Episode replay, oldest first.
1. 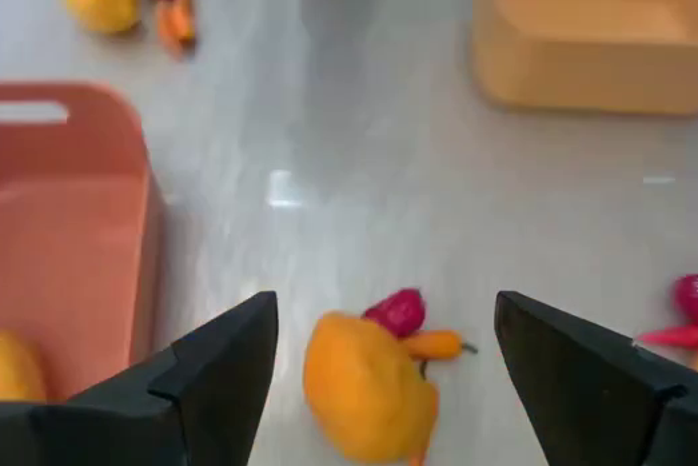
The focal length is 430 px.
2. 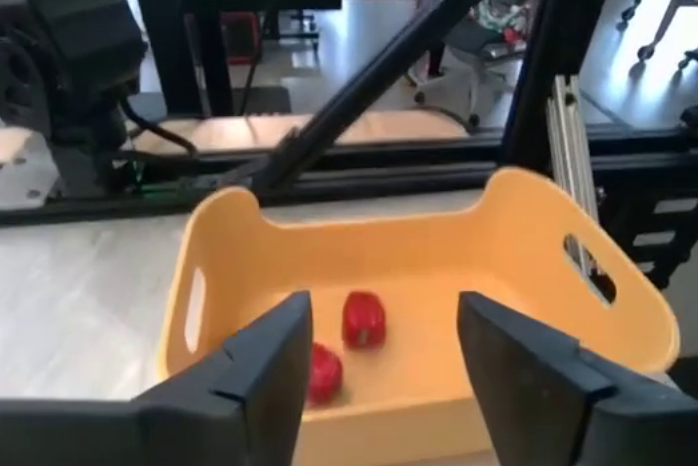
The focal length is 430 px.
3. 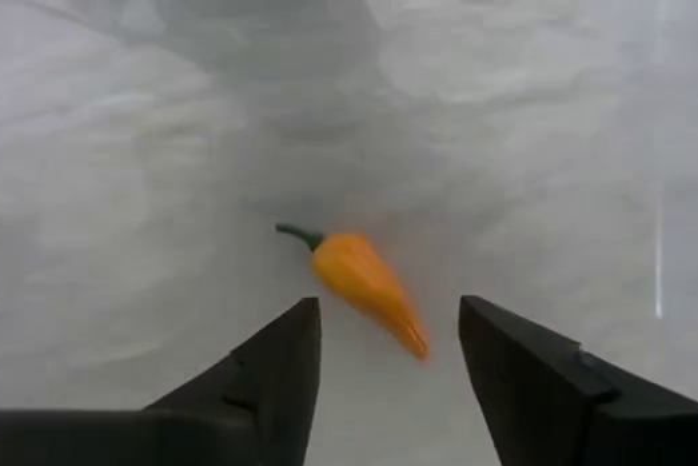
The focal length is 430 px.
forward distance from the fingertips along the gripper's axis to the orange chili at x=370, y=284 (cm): 1
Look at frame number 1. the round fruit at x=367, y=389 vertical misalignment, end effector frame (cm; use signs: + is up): -7
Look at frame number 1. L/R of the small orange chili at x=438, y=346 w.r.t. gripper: right
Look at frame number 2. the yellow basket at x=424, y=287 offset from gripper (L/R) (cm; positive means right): +4
